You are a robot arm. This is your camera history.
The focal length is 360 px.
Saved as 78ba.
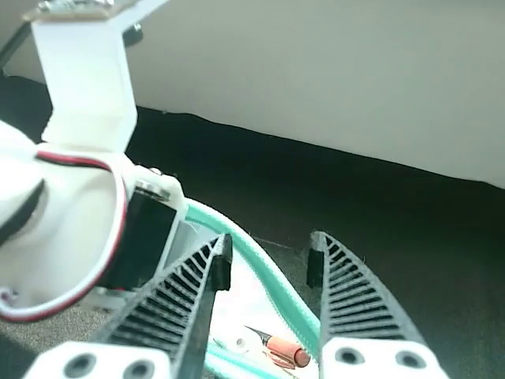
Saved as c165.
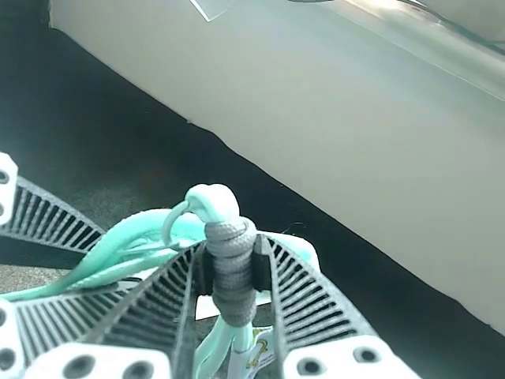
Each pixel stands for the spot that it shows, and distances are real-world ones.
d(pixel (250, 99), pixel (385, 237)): 9.6 inches
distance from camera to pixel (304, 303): 3.7 inches
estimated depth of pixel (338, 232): 21.5 inches
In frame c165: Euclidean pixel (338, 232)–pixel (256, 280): 17.6 inches
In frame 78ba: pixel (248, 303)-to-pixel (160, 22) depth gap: 2.7 inches
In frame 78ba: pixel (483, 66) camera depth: 12.8 inches
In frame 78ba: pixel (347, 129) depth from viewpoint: 17.3 inches
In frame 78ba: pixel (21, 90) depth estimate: 24.5 inches
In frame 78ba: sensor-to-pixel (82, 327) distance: 13.4 inches
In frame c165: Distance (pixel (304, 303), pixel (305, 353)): 0.8 inches
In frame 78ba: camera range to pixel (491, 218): 15.8 inches
